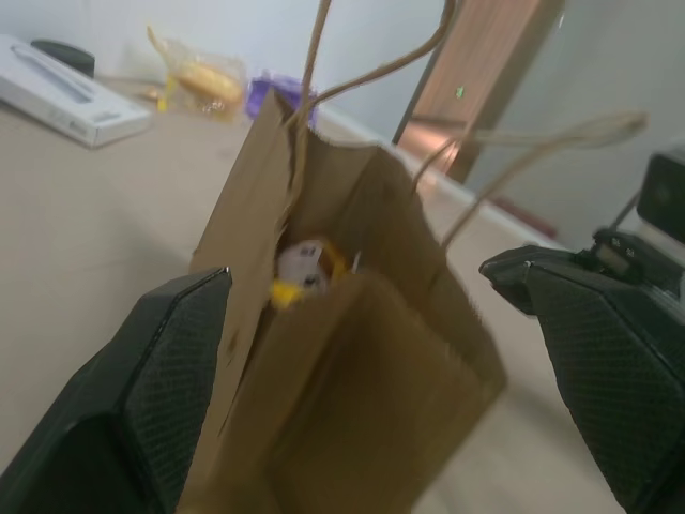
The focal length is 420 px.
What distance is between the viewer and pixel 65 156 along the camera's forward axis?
381mm

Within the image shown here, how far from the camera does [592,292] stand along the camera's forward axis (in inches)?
3.00

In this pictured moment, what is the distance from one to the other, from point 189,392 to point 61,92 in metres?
0.46

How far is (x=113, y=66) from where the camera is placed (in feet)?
1.90

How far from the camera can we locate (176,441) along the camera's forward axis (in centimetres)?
6.8

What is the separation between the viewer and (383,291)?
0.415ft

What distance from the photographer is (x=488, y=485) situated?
250 millimetres

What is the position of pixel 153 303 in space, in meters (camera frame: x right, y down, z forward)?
(-0.034, 0.008, 0.074)

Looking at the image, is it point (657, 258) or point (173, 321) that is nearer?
point (173, 321)

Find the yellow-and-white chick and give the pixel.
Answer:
(303,268)

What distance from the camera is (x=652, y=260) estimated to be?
21.5 centimetres

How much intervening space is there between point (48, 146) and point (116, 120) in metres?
0.07

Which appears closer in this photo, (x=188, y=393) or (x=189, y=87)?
(x=188, y=393)

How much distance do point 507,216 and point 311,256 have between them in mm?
529

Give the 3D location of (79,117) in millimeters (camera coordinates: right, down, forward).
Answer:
(-253, -135, 397)

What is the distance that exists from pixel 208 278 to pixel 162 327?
23mm

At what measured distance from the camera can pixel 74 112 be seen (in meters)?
0.40

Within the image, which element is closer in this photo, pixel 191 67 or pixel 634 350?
pixel 634 350
